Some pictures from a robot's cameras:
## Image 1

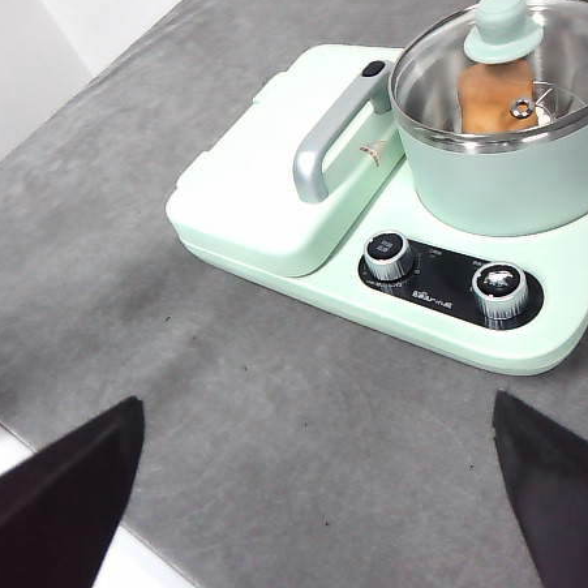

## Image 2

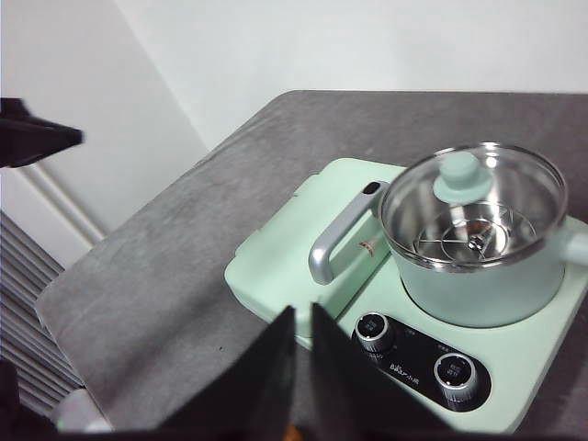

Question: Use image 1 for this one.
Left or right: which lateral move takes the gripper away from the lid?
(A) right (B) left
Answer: B

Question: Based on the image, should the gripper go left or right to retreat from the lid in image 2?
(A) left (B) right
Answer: A

